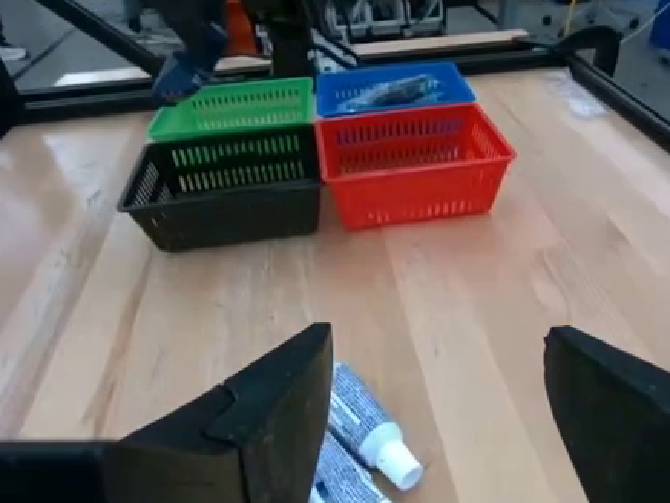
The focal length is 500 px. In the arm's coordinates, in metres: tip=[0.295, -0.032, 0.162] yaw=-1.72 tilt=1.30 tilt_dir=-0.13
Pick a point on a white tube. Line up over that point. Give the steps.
White tube: at (365, 430)
Spot straight below the gripper: below the picture
Gap right in the picture ≈ -0.031 m
Gap up in the picture ≈ 0.074 m
Picture right, in the arm's axes = (cos(yaw), sin(yaw)) = (cos(-1.72), sin(-1.72)) = (-0.149, -0.989)
Picture up, in the arm's axes = (-sin(yaw), cos(yaw)) = (0.989, -0.149)
Move = gap right × picture right + gap up × picture up = -0.031 × (-0.149, -0.989) + 0.074 × (0.989, -0.149) = (0.078, 0.020) m
Goal = tip + move = (0.295, -0.032) + (0.078, 0.020) = (0.373, -0.012) m
Distance to move = √(0.078² + 0.020²) = 0.081 m
Lined up before moving (within 0.02 m)? 0.081 ≥ 0.02, so no
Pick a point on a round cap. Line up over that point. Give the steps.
Round cap: at (400, 466)
Spot straight below the gripper: below the picture
Gap right in the picture ≈ -0.014 m
Gap up in the picture ≈ 0.055 m
Picture right, in the arm's axes = (cos(yaw), sin(yaw)) = (cos(-1.72), sin(-1.72)) = (-0.149, -0.989)
Picture up, in the arm's axes = (-sin(yaw), cos(yaw)) = (0.989, -0.149)
Move = gap right × picture right + gap up × picture up = -0.014 × (-0.149, -0.989) + 0.055 × (0.989, -0.149) = (0.056, 0.006) m
Goal = tip + move = (0.295, -0.032) + (0.056, 0.006) = (0.351, -0.026) m
Distance to move = √(0.056² + 0.006²) = 0.056 m
Lined up before moving (within 0.02 m)? 0.056 ≥ 0.02, so no
